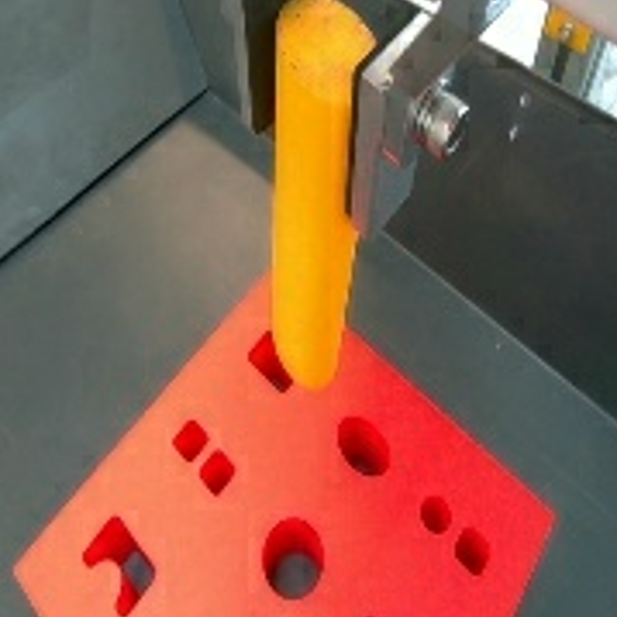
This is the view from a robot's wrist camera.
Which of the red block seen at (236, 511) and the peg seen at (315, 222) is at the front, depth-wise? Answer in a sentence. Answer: That would be the peg.
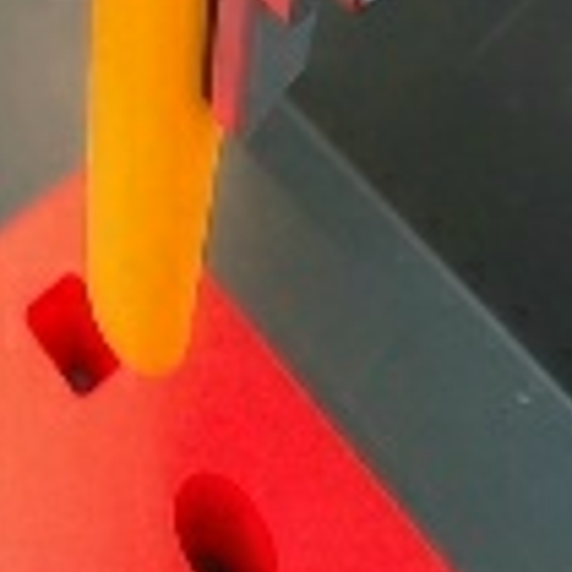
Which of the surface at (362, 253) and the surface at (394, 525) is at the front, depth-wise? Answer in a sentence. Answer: That would be the surface at (394, 525).
